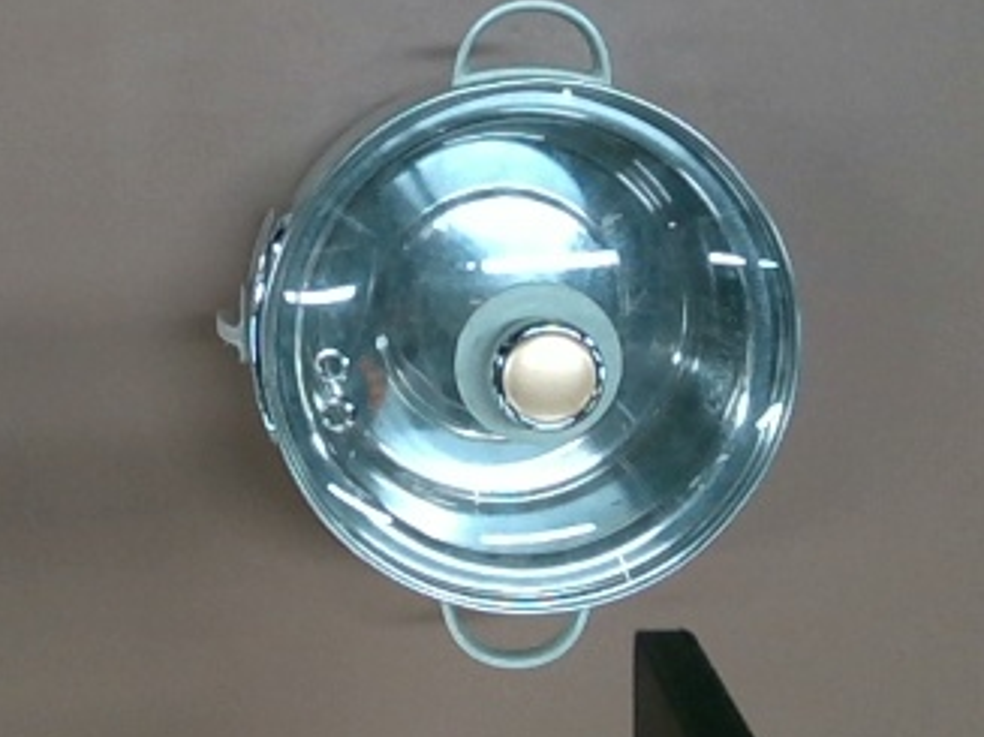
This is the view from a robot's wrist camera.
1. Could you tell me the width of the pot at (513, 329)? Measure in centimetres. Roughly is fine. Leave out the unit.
24
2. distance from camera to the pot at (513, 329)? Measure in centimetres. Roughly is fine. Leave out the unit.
47
